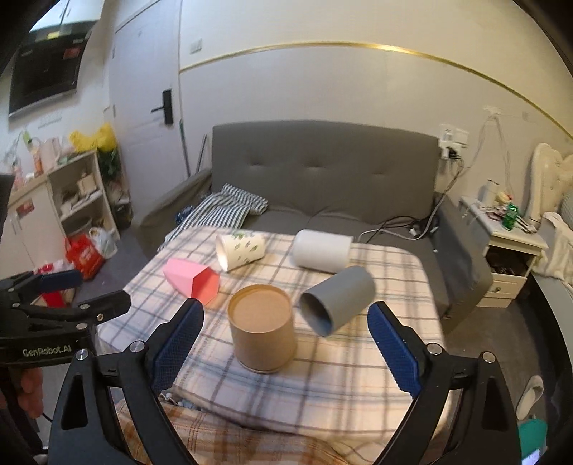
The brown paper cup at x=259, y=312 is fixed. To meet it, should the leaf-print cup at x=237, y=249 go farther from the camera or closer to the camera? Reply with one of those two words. closer
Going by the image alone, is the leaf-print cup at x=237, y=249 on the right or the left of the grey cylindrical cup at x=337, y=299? left
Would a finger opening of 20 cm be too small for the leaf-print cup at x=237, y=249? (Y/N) N
